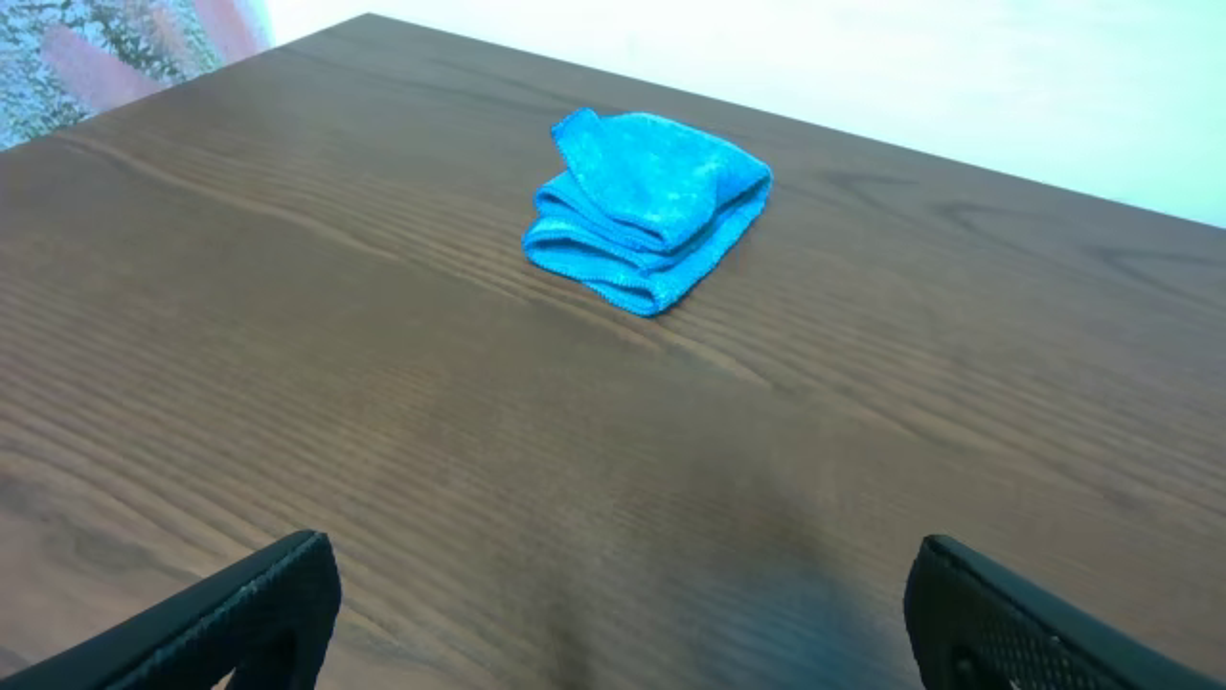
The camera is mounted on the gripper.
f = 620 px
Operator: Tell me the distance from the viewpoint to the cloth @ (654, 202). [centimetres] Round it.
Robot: 37 centimetres
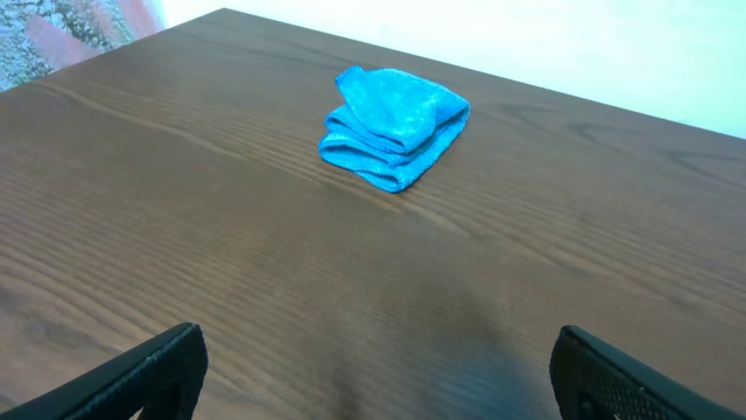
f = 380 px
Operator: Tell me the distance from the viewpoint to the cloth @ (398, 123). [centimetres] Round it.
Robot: 37 centimetres
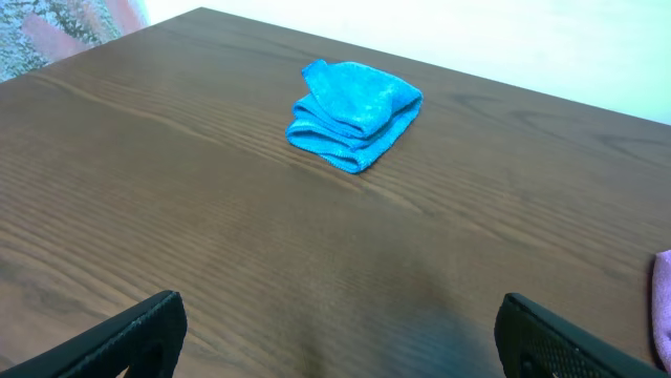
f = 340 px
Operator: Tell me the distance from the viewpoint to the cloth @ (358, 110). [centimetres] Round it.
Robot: 37 centimetres
